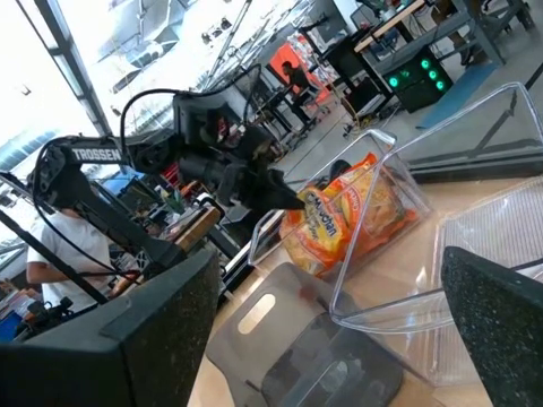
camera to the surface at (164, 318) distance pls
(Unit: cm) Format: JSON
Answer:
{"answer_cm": 7.1}
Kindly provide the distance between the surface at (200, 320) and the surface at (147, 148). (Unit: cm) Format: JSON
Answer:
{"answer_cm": 53.3}
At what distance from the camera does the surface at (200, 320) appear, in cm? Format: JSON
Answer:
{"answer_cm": 8.9}
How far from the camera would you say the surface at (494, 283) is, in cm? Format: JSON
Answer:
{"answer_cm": 7.8}
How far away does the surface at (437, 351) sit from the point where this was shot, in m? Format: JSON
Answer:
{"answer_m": 0.297}
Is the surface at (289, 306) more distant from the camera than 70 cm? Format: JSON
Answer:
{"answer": false}
